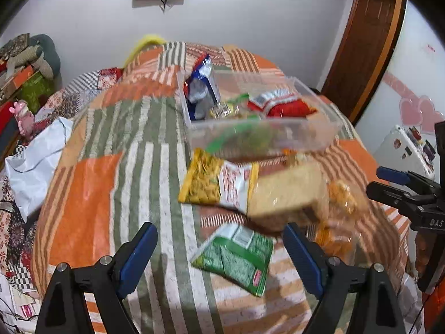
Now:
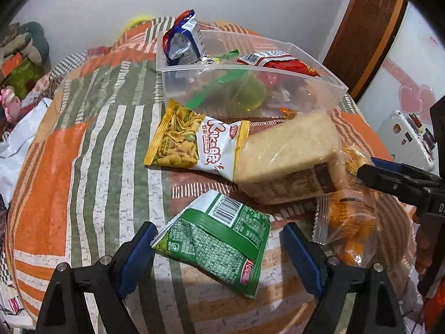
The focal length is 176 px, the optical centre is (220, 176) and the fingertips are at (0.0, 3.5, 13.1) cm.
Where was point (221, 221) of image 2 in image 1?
[241, 244]
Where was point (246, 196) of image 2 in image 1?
[256, 225]
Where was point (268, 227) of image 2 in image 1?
[271, 247]
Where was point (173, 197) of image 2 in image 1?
[202, 226]
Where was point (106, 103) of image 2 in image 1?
[134, 139]
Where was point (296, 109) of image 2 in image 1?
[297, 145]
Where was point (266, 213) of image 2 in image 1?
[270, 236]
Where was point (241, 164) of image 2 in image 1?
[252, 203]
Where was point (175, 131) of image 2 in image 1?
[202, 174]
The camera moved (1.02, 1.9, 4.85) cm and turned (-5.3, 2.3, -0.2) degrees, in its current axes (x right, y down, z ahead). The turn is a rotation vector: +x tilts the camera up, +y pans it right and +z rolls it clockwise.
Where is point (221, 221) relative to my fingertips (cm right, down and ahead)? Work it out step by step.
Match in image 1: (241, 244)
Lens distortion: too large to triangulate
Depth by eye ≈ 9.7 cm
Right of the camera = (x − centre x) × depth ÷ focal length = (221 − 220) × 9.7 ÷ 176 = 0.1 cm
Down from the camera = (y − centre y) × depth ÷ focal length = (221 − 176) × 9.7 ÷ 176 = 2.5 cm
From the fingertips = (right, down, depth) − fingertips = (0.1, 2.5, 9.7) − (0.0, 3.5, 13.1) = (0.1, -1.0, -3.4) cm
Between the fingers? no
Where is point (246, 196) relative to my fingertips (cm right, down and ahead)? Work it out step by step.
Match in image 1: (256, 225)
Lens distortion: too large to triangulate
Depth by eye ≈ 13.8 cm
Right of the camera = (x − centre x) × depth ÷ focal length = (246 − 220) × 13.8 ÷ 176 = 2.0 cm
Down from the camera = (y − centre y) × depth ÷ focal length = (196 − 176) × 13.8 ÷ 176 = 1.6 cm
From the fingertips = (right, down, depth) − fingertips = (2.0, 1.6, 13.8) − (0.0, 3.5, 13.1) = (2.0, -1.9, 0.7) cm
Between the fingers? maybe
